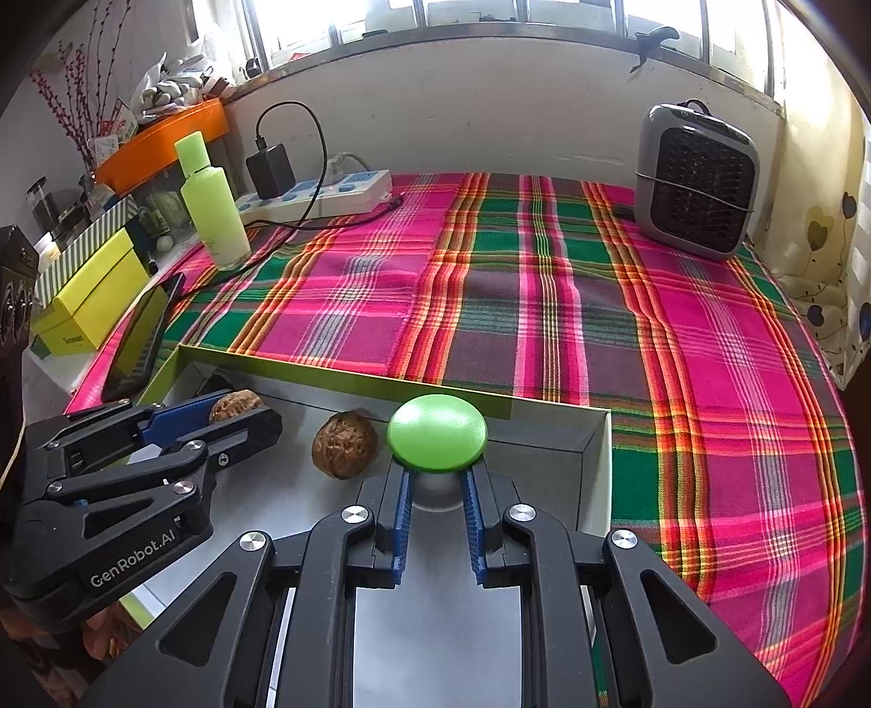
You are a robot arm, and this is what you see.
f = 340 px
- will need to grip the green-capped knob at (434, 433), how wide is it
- ~3.3 centimetres
